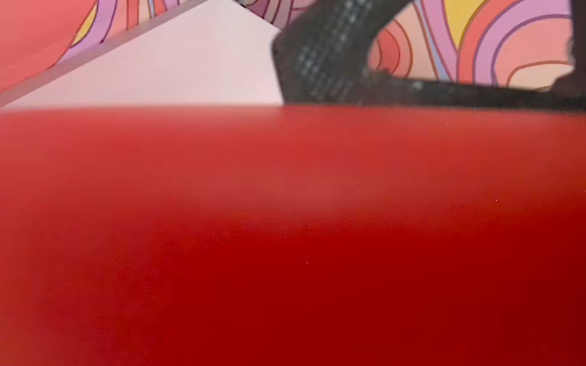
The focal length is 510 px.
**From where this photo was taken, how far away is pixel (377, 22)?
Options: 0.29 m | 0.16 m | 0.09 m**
0.09 m

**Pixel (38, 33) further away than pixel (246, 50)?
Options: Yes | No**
No

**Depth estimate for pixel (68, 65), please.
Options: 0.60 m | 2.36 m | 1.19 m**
0.60 m

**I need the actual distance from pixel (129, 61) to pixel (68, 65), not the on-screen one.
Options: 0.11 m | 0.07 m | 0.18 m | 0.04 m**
0.07 m

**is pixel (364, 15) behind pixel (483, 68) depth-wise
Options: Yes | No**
No

